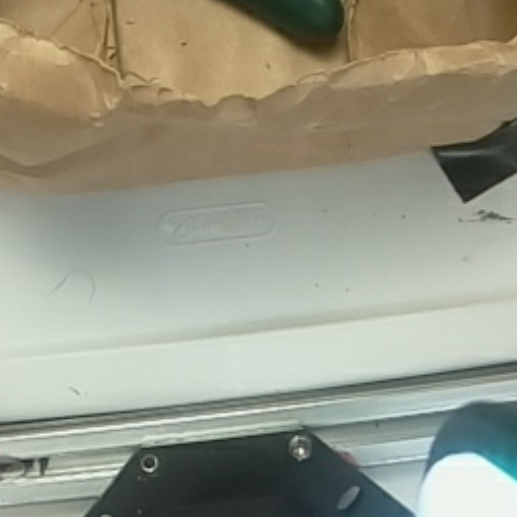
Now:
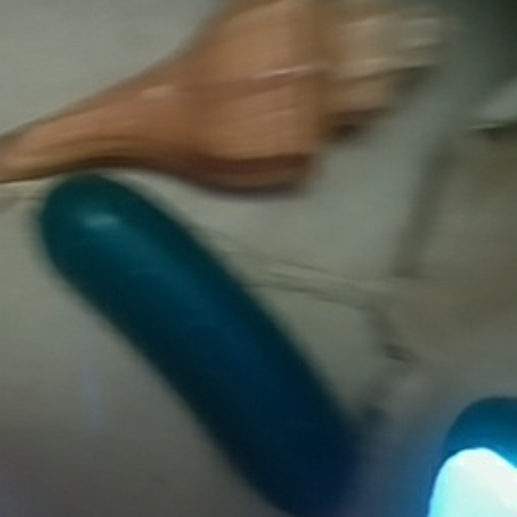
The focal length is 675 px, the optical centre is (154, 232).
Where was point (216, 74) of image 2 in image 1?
out of view
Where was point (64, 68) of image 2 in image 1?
out of view
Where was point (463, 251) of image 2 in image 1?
out of view
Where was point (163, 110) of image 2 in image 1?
out of view
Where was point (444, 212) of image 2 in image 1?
out of view
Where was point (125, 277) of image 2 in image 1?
out of view
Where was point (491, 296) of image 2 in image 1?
out of view
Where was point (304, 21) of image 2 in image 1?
out of view
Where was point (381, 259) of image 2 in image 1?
out of view
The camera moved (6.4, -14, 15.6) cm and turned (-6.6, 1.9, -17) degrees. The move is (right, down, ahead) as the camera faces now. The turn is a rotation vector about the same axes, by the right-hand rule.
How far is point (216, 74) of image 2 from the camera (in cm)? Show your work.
Same point in image 1: out of view, so can't triangulate
Estimated depth ~ 10.7 cm
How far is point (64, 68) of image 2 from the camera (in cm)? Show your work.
Same point in image 1: out of view, so can't triangulate
Estimated depth ~ 12.5 cm
